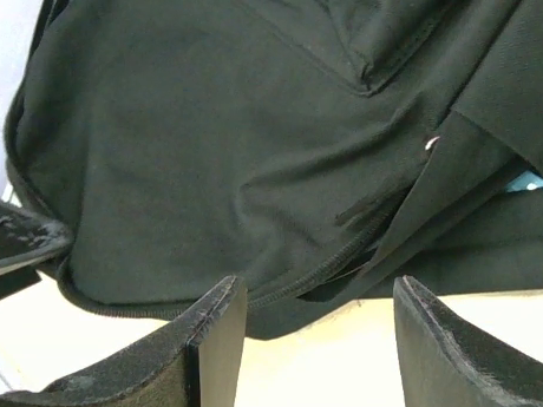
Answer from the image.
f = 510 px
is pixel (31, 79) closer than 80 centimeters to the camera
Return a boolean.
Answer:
true
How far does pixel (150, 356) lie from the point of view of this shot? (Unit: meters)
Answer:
The depth is 0.089 meters.
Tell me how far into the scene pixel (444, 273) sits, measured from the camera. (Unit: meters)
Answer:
Around 0.250 meters.
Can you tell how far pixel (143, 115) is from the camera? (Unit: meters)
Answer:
It's about 0.327 meters away.
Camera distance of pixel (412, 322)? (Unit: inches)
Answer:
Estimated at 4.5 inches.
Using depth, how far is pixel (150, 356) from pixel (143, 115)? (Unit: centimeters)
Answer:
I get 25.8 centimeters.
